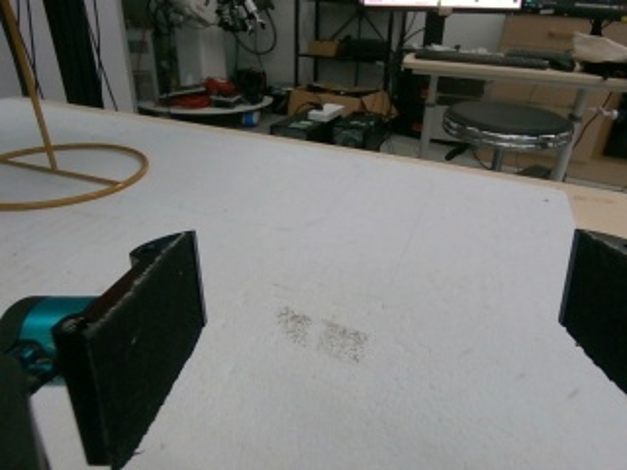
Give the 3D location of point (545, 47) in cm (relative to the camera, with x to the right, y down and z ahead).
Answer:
(118.1, -95.1, 208.4)

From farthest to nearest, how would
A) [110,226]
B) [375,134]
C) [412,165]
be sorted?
[375,134] > [412,165] > [110,226]

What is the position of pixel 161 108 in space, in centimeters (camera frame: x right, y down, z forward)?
(-97.8, -82.0, 281.0)

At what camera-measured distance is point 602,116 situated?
2.102 meters

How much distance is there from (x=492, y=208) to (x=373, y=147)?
166.3 cm

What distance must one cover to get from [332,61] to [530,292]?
3.223 metres

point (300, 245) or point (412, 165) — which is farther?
point (412, 165)

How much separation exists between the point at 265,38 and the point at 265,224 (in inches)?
129.20

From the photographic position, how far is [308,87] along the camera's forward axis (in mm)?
2966

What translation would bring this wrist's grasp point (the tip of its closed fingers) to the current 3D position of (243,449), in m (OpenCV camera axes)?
(-0.041, 0.075, 0.051)

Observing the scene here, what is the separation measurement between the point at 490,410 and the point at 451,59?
146.5cm

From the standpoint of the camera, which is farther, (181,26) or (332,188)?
(181,26)

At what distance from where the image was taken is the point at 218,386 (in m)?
0.189

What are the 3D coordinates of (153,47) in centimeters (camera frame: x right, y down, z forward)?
(-104.0, -122.6, 283.3)

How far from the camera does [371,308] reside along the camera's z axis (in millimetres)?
239

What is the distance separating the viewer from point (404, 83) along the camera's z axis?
2.773 metres

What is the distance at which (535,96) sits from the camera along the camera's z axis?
2.149 meters

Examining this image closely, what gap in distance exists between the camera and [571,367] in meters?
0.201

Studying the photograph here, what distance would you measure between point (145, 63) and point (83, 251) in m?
2.927

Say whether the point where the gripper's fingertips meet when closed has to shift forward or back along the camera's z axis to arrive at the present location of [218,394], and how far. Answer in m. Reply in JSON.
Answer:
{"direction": "forward", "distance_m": 0.073}

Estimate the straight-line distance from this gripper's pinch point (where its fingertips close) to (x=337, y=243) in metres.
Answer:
0.190

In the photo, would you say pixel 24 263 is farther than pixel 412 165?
No

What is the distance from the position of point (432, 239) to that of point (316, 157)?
7.84 inches

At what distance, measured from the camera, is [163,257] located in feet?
0.267

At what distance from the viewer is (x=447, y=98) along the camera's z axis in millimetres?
2633

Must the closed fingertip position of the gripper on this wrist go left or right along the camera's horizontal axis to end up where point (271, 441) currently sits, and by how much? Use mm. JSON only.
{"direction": "left", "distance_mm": 31}

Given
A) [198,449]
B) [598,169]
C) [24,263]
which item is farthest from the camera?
[598,169]
